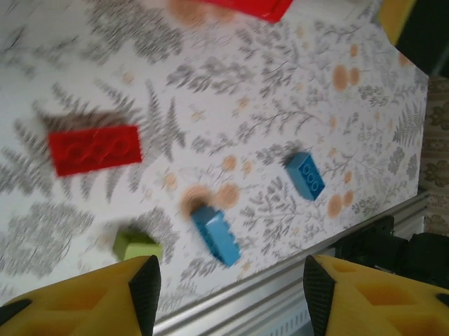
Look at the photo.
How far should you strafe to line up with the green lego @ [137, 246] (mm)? left by 76 mm
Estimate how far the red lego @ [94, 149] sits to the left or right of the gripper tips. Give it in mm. left by 103 mm
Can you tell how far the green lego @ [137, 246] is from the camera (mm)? roughly 225 mm
